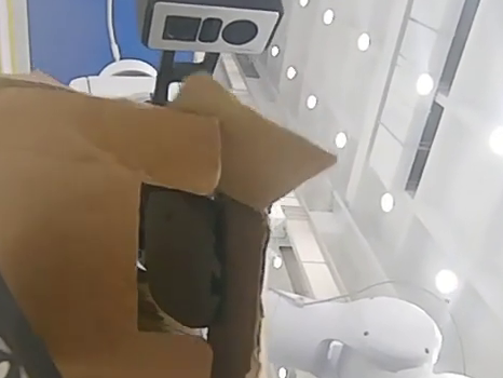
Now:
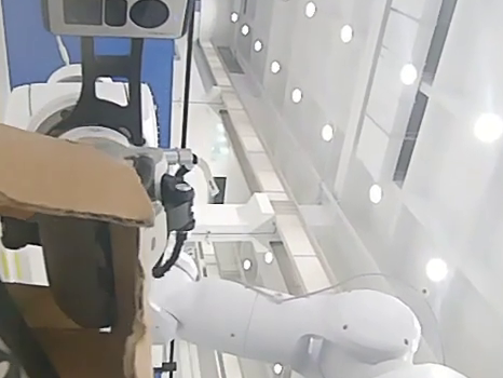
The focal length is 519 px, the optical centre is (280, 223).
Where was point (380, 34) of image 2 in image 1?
[397, 43]
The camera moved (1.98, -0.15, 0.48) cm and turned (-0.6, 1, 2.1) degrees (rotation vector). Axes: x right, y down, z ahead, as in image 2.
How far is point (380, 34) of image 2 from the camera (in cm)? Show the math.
Same point in image 1: (397, 43)
Lens distortion: small
With the camera's turn undone = (397, 43) rotated by (0.6, -1, -2.1) degrees = (381, 34)
Parallax in x = 381 − 380 = 1 px, too small to triangulate
Depth ≈ 672.5 cm
